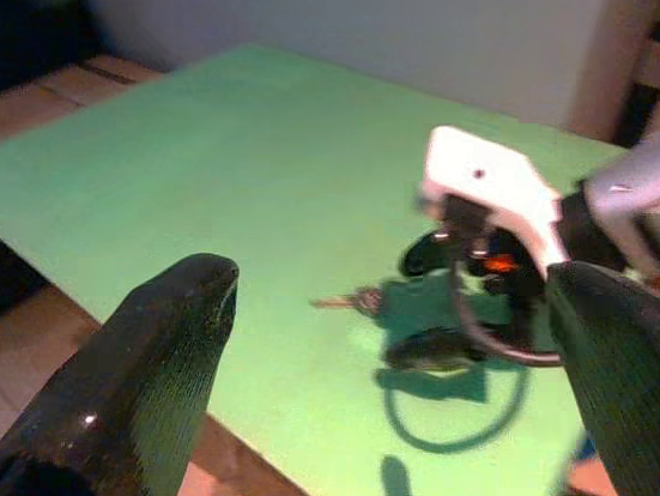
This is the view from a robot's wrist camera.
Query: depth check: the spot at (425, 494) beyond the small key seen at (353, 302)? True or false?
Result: False
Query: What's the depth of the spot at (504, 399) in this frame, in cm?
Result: Roughly 30.5 centimetres.
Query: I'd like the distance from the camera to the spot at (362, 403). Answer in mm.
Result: Somewhere near 309 millimetres.
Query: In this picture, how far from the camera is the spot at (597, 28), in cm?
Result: About 46.1 centimetres.
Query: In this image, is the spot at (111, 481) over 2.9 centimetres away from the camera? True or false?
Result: True
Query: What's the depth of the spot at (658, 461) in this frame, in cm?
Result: Looks like 6.5 centimetres.
